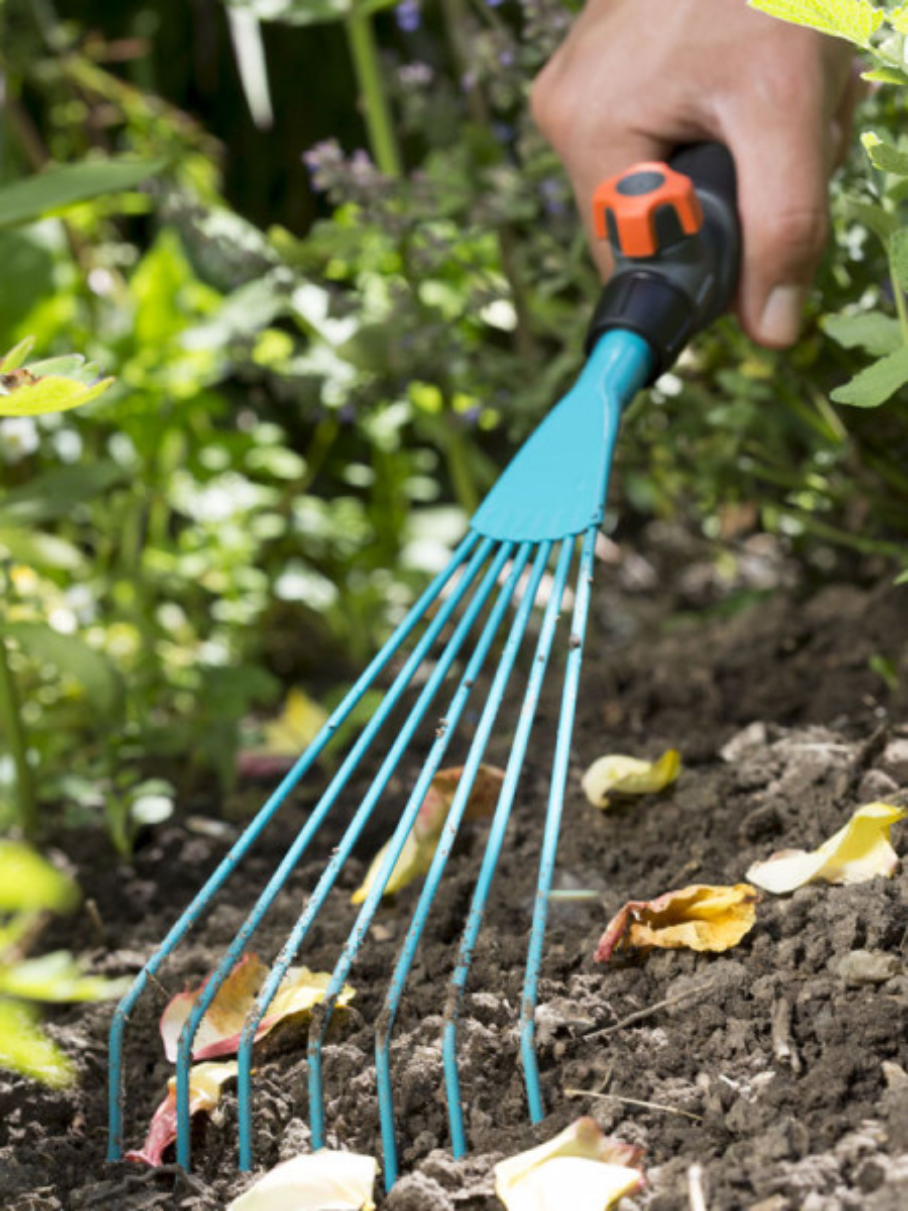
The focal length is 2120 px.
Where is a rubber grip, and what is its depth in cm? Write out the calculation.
Pixel: (678, 265)
Opposite edges: (650, 380), (729, 154)
Span in pixels = √((729 - 650)² + (380 - 154)²) = 239 px
True span ≈ 6.8 cm
Distance = focal length × true span / span in pixels = 2120 × 6.8 / 239 = 60.3 cm
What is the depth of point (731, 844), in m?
0.574
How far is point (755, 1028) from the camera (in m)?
0.499
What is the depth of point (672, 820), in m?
0.591
